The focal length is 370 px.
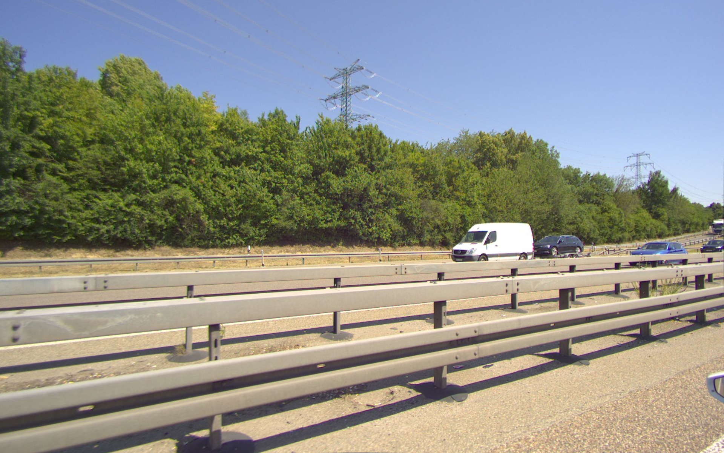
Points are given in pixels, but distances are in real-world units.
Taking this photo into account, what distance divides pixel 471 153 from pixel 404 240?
29330 millimetres

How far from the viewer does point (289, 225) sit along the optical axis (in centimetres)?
3016

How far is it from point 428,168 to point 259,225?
75.4 ft

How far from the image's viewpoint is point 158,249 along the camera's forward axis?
2432cm

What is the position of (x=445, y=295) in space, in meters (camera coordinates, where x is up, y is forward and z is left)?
(-0.59, 3.46, -0.75)

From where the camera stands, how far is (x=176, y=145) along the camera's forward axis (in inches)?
1015

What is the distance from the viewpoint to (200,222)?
26.3 meters

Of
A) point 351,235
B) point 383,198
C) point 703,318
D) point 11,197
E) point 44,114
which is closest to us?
point 703,318

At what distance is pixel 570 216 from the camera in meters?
63.5

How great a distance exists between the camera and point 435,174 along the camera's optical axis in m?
44.1

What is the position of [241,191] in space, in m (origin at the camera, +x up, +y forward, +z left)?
(2.76, 28.29, 9.38)

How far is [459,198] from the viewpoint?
48276mm

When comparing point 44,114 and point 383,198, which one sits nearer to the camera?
point 44,114

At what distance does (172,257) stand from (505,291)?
21.2m

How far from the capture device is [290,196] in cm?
3243

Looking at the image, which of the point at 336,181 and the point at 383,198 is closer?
the point at 336,181

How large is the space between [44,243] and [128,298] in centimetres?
1791

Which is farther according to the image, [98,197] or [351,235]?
[351,235]

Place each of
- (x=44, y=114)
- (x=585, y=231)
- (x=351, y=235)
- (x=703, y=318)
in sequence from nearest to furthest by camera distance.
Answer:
1. (x=703, y=318)
2. (x=44, y=114)
3. (x=351, y=235)
4. (x=585, y=231)

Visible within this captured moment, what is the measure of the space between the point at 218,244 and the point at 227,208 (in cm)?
259

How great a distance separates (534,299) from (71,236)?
25.5 m

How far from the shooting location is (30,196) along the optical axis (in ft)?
72.3

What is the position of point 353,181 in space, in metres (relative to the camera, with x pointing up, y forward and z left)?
(3.99, 32.36, 1.02)
